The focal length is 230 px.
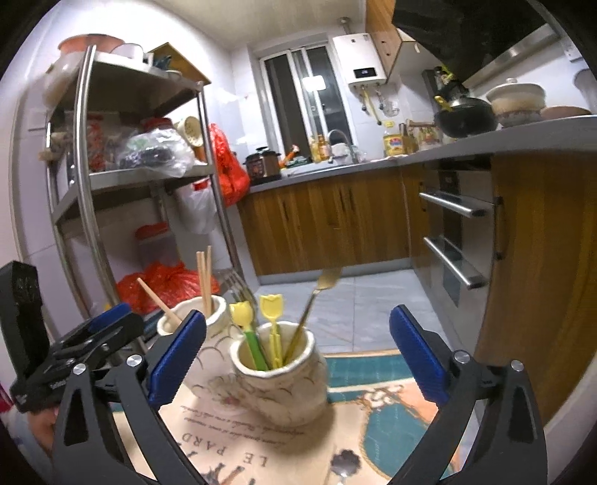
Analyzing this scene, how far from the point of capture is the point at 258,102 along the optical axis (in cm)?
180.3

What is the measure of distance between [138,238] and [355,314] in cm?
113.9

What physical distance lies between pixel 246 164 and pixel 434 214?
1.405m

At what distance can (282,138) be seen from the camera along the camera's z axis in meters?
2.125

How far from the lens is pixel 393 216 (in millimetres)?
1464

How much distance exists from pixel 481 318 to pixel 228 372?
2.217 ft

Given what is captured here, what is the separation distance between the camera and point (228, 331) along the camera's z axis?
0.212 metres

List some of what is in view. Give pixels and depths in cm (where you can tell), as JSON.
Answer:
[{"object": "chopstick jar", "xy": [209, 325]}, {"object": "mat", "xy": [373, 410], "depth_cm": 19.0}, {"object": "smaller jar", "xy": [283, 384], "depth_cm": 16.9}]

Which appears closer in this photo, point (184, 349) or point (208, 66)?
point (184, 349)

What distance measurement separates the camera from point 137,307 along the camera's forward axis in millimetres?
524

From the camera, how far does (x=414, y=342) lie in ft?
0.272

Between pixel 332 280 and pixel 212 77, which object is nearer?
pixel 332 280

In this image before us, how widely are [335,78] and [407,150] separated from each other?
1.060 metres

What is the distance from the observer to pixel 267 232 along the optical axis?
5.605 feet

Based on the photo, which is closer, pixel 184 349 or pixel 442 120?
pixel 184 349

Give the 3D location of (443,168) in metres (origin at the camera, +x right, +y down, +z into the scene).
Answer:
(0.527, -0.287, 0.686)

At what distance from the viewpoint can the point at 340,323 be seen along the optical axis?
3.872ft

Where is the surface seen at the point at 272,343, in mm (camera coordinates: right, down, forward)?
(-26, 96, 213)
